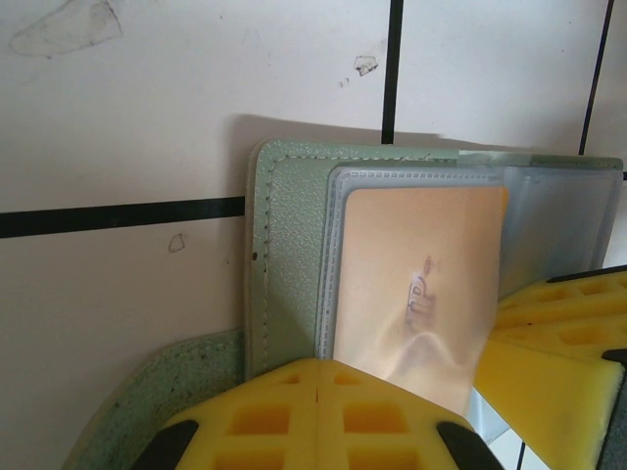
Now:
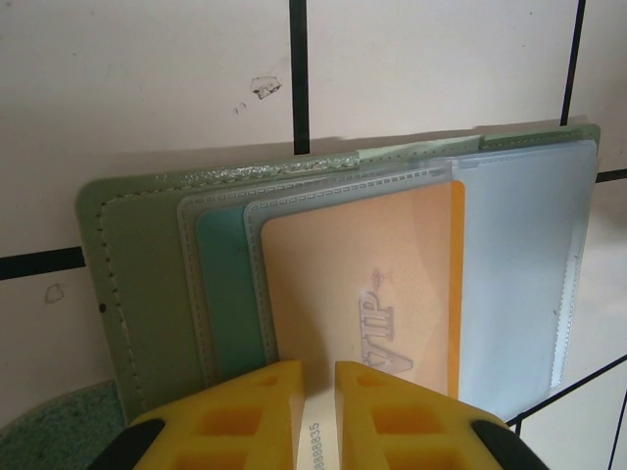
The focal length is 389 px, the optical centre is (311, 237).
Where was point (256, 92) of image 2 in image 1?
[358, 69]
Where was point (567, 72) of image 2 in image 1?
[592, 79]
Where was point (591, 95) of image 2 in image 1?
[607, 101]
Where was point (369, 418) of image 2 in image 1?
on the gripper
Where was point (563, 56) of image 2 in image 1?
[590, 63]
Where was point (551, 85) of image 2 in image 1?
[579, 89]
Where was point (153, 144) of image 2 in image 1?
[273, 108]
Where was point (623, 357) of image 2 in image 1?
hidden
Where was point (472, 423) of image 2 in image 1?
on the gripper
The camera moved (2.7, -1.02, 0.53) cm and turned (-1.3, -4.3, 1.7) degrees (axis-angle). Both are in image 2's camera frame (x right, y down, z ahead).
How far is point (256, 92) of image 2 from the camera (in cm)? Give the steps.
Same point in image 1: (358, 69)
Lens distortion: small
Without the rotation = (358, 69) rotated by (1.3, 4.3, -1.7) degrees = (383, 55)
Shift in x = 383 − 256 = 127 px
Pixels from centre = 383 − 311 = 72 px
Depth = (focal length × move right − pixels from centre × move ahead) ÷ shift = (389 × 2.7 − 72 × 0.53) ÷ 127 = (1050.3 − 38.16) ÷ 127 = 1012.14 ÷ 127 = 8.0 cm
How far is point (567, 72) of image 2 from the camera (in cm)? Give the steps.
Same point in image 1: (592, 79)
Lens distortion: small
Without the rotation = (592, 79) rotated by (1.3, 4.3, -1.7) degrees = (637, 49)
Shift in x = 637 − 567 = 70 px
Pixels from centre = 637 − 311 = 326 px
Depth = (focal length × move right − pixels from centre × move ahead) ÷ shift = (389 × 2.7 − 326 × 0.53) ÷ 70 = (1050.3 − 172.78) ÷ 70 = 877.52 ÷ 70 = 12.5 cm
